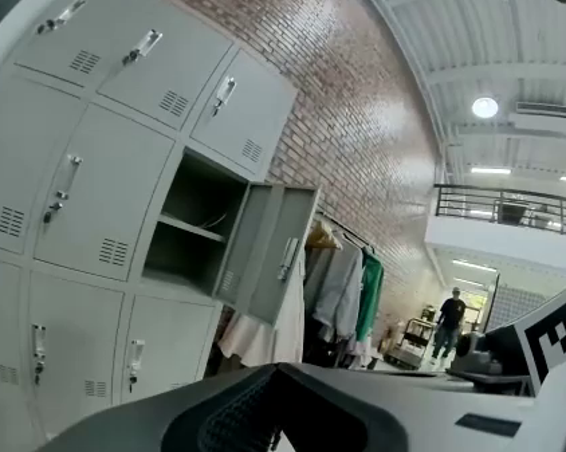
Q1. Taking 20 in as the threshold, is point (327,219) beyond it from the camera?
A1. Yep

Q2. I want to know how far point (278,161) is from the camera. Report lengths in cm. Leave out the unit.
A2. 128.5

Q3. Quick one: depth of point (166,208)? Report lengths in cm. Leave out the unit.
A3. 77.8

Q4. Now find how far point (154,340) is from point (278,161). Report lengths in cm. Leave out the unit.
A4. 115.2

